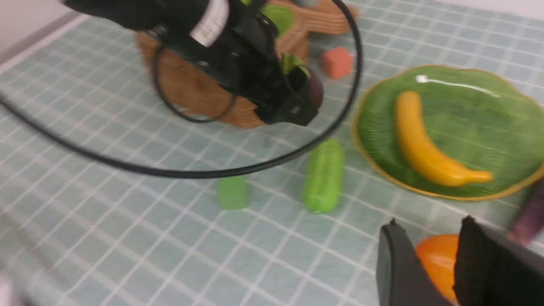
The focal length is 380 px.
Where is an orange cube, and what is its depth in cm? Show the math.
Pixel: (338, 61)
Opposite edges: (332, 48), (344, 76)
Size in the image = sqrt((344 - 332)^2 + (76 - 48)^2) = 30 px
Real size ≈ 5.2 cm
Depth = focal length * real size / size in the image = 380 * 5.2 / 30 = 65.9 cm
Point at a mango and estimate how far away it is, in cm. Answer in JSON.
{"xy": [437, 259], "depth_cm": 38.9}
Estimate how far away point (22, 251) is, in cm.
51.0
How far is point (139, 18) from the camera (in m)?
0.258
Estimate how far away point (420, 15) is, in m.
0.775
